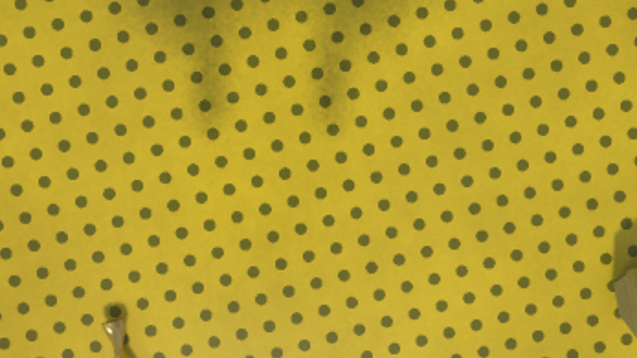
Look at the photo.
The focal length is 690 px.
[request] From where this photo was taken, how far away is point <634, 324>?
(a) 20.3cm (b) 37.5cm
[reply] a
[request] What depth does the camera see point <447, 256> at?
(a) 20.5cm (b) 12.2cm
[reply] a
[request] Taking depth into account, what's the distance between point <30, 90> and point <634, 324>?
(a) 18.2cm (b) 35.9cm
[reply] a
[request] please estimate depth for point <430, 230>
(a) 20.4cm (b) 41.4cm (c) 10.0cm
[reply] a
